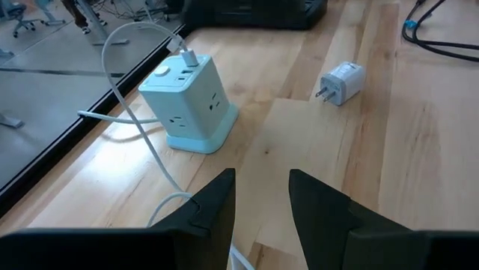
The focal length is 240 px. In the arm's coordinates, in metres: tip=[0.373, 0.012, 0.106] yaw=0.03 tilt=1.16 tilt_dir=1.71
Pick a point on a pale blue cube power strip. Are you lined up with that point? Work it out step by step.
Pale blue cube power strip: at (190, 101)
Going straight down, the gripper lands at: (291, 264)
Error right in the picture ≈ -0.073 m
Error up in the picture ≈ 0.134 m
Picture right, in the arm's axes = (cos(yaw), sin(yaw)) = (cos(0.03), sin(0.03)) = (1.000, 0.030)
Picture up, in the arm's axes = (-sin(yaw), cos(yaw)) = (-0.030, 1.000)
Move = error right · picture right + error up · picture up = -0.073 · (1.000, 0.030) + 0.134 · (-0.030, 1.000) = (-0.077, 0.132) m
Target = tip + move = (0.373, 0.012) + (-0.077, 0.132) = (0.296, 0.144) m
Length of the move = √((-0.077)² + 0.132²) = 0.153 m
Lined up (within 0.02 m)? 0.153 ≥ 0.02, so no
